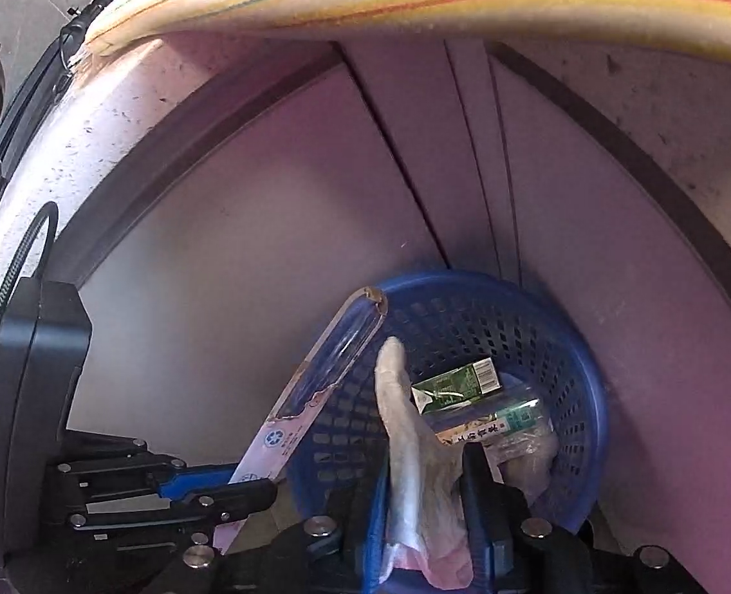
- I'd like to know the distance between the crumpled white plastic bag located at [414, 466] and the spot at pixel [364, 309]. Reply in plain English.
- As the crow flies, the crumpled white plastic bag located at [414, 466] to the spot at pixel [364, 309] is 0.087 meters.
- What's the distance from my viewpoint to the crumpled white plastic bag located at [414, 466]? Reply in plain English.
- The crumpled white plastic bag located at [414, 466] sits 0.099 meters from the camera.
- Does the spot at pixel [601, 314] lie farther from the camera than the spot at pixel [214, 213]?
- no
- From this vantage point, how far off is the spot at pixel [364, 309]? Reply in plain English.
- The spot at pixel [364, 309] lies at roughly 0.175 meters from the camera.
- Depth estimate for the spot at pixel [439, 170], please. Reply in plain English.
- Looking through the camera, the spot at pixel [439, 170] is about 0.257 meters away.
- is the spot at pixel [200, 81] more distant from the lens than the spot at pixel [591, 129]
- yes
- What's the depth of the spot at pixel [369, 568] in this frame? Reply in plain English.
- The spot at pixel [369, 568] has a depth from the camera of 0.063 meters.
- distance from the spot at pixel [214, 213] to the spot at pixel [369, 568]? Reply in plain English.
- distance from the spot at pixel [214, 213] to the spot at pixel [369, 568] is roughly 0.201 meters
